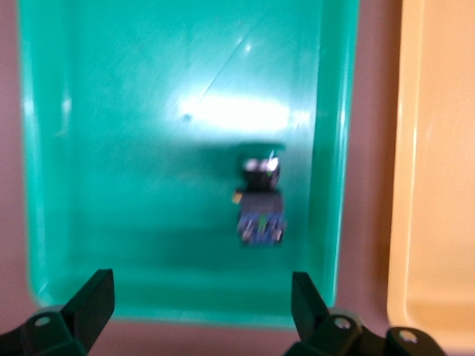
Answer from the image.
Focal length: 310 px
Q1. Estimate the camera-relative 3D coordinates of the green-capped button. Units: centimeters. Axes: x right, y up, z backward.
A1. (2.6, -2.5, -23.0)

